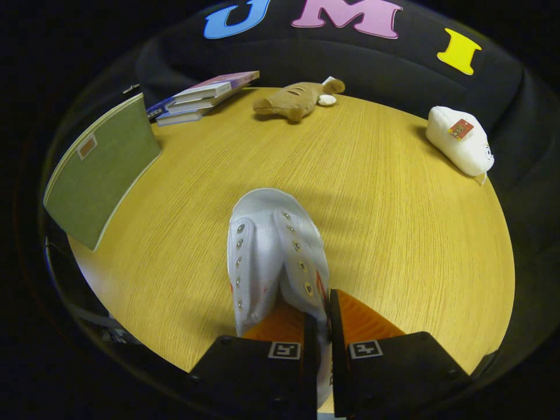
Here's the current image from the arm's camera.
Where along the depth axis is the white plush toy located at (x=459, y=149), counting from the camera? 9.3 in
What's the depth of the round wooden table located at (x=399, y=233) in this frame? 7.8 in
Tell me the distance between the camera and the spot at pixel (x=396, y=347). 2.0 in
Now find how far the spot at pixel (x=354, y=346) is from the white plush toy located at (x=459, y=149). 16.6 in
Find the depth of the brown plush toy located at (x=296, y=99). 13.3 in
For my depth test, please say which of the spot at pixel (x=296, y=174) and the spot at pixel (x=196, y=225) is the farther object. the spot at pixel (x=296, y=174)
